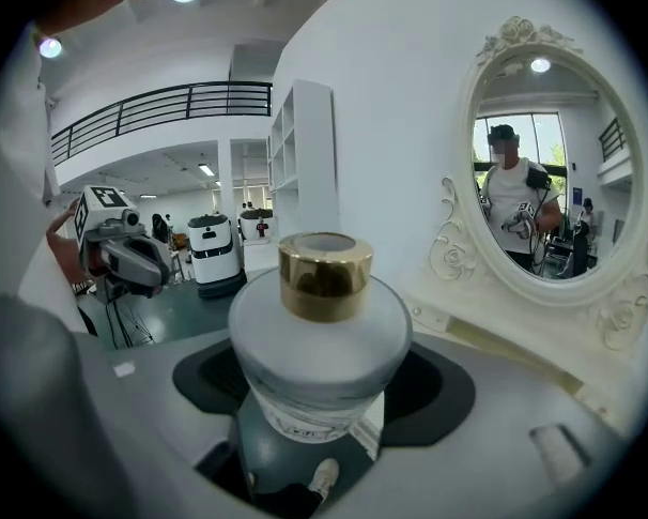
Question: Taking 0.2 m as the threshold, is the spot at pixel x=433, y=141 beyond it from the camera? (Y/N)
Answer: Y.

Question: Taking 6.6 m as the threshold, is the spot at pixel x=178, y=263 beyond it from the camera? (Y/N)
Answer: N.

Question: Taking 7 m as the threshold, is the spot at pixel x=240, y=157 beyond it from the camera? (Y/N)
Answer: N.

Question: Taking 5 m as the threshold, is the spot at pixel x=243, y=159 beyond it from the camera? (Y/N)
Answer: N.

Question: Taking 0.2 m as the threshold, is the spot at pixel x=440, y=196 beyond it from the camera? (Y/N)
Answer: Y.

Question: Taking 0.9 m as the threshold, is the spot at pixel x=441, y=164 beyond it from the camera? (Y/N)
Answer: N.

